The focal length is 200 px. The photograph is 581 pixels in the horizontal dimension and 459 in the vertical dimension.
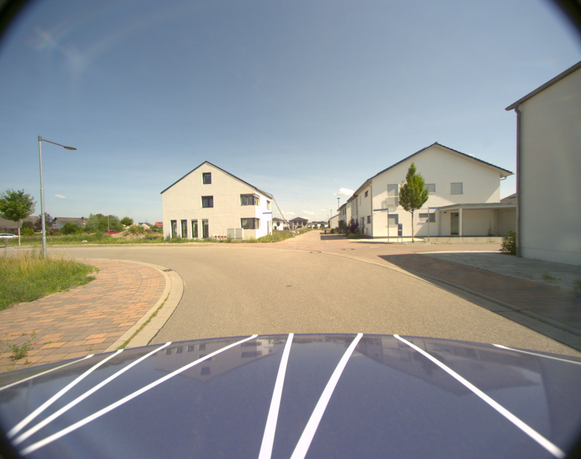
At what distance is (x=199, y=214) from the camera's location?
80.7 ft

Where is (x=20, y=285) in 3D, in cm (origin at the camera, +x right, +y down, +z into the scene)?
(-747, 149, 563)

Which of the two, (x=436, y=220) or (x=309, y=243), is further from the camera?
(x=436, y=220)

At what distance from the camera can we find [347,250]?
13.4 metres

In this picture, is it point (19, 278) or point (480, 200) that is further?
point (480, 200)

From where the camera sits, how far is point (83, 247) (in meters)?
19.5

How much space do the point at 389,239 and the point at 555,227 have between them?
14075mm

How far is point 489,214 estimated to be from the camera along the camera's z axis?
19.5m

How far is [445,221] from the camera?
789 inches

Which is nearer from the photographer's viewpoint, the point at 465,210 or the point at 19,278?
the point at 19,278

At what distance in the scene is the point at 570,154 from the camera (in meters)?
6.33

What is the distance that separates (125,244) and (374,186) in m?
26.5

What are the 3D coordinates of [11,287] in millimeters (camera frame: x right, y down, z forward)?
(-7234, 1424, 5259)

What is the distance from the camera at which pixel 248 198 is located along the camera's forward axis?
2400cm

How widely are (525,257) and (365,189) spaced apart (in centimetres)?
1746

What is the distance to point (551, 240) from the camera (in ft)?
22.5

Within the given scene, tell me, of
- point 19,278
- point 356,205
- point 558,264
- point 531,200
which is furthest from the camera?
point 356,205

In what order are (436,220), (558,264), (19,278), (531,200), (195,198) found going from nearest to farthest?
(19,278) → (558,264) → (531,200) → (436,220) → (195,198)

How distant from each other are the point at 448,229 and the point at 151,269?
24372 millimetres

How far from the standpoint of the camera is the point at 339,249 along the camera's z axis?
1416cm

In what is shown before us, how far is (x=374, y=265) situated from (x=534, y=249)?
5.57 metres

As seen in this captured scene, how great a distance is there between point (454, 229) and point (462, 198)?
3055 millimetres

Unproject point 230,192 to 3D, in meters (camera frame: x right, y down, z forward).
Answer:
(-7.25, -4.66, 24.02)
